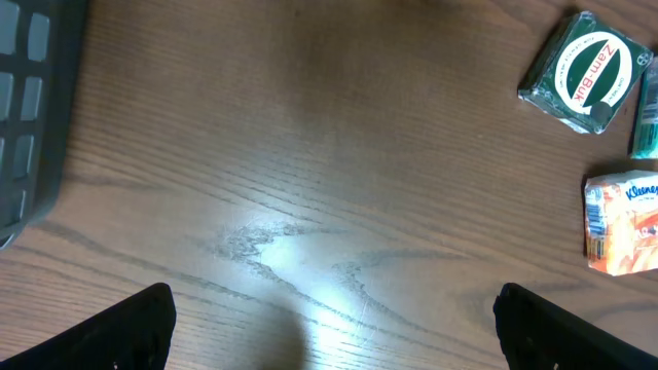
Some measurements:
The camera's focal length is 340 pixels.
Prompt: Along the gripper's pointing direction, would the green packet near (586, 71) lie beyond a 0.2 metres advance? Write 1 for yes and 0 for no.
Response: 0

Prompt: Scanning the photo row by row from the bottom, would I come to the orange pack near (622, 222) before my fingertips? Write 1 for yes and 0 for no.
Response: 0.

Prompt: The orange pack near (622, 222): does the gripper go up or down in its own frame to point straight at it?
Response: It's down in the gripper's frame.

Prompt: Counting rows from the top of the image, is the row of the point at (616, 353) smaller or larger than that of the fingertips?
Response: The row number is larger for the point at (616, 353).

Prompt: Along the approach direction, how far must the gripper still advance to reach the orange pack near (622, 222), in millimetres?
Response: 135 millimetres or so.

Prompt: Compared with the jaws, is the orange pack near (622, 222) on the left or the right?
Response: right

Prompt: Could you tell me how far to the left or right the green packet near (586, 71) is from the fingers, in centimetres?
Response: That's 17.7 centimetres to the right.

